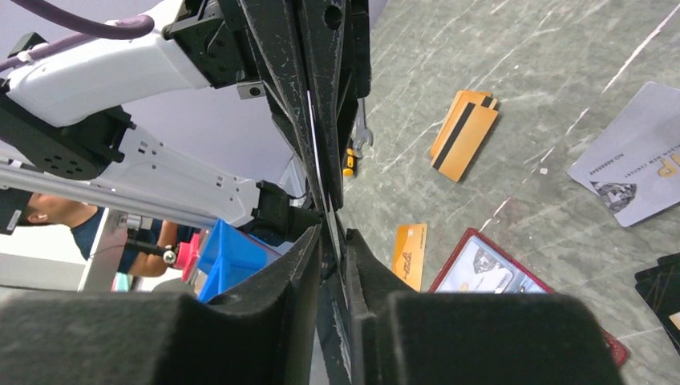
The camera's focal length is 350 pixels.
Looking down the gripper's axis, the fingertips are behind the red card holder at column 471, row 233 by 4.4 inches.
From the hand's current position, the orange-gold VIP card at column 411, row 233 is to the right.
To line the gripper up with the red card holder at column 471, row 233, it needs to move 5.2 inches to the right.
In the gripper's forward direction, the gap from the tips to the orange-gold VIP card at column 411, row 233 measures 6.2 inches.
